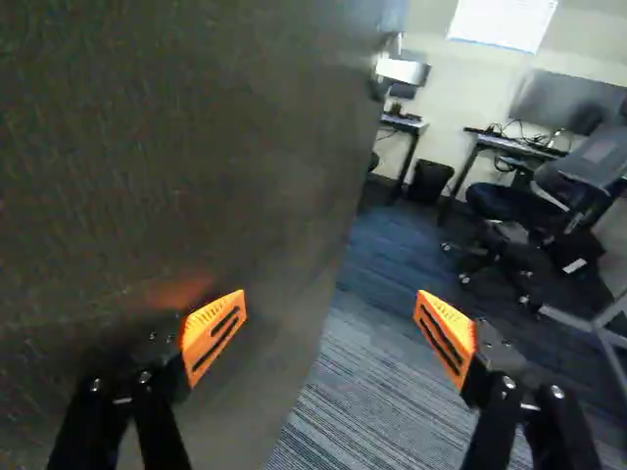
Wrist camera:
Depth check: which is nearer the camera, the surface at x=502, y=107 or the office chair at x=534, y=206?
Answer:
office chair at x=534, y=206
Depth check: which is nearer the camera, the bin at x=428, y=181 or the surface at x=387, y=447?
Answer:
surface at x=387, y=447
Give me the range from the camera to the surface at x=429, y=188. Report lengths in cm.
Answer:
244.0
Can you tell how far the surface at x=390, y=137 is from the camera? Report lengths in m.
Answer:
2.640
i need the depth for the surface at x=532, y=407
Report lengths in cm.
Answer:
9.8
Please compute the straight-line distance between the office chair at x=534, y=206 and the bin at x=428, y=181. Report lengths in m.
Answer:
1.156
